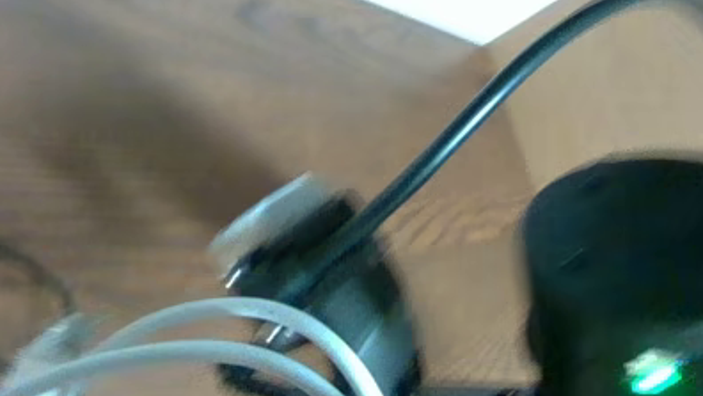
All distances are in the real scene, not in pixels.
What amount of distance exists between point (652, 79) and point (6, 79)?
0.810 m

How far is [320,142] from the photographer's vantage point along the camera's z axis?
0.608 m

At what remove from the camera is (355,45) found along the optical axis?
0.724 meters

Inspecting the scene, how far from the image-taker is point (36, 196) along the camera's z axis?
38.3 cm

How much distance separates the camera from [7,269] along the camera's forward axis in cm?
35.6

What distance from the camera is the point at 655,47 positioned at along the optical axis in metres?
0.830

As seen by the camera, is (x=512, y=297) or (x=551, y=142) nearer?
(x=512, y=297)

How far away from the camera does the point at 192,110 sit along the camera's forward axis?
0.502 meters

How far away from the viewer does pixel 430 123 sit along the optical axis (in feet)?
2.593

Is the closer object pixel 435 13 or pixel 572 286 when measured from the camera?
pixel 572 286

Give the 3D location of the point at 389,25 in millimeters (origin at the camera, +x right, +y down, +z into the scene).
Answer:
(54, -237, 807)

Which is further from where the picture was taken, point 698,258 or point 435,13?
point 435,13

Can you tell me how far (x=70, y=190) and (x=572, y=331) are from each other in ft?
1.227

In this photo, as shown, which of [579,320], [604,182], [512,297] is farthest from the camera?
[512,297]

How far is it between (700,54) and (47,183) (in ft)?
2.701

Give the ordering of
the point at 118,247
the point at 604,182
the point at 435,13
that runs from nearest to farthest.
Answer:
the point at 604,182 → the point at 118,247 → the point at 435,13

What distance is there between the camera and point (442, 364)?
0.624 meters

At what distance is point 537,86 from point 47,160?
77.4 cm

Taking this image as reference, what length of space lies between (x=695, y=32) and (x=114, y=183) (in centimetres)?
78.7

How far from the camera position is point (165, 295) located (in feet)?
1.385

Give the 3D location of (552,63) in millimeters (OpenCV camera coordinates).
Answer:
(331, -220, 934)

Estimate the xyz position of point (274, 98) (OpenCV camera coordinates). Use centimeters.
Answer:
(-7.5, -9.8, 58.3)

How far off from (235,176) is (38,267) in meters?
0.181
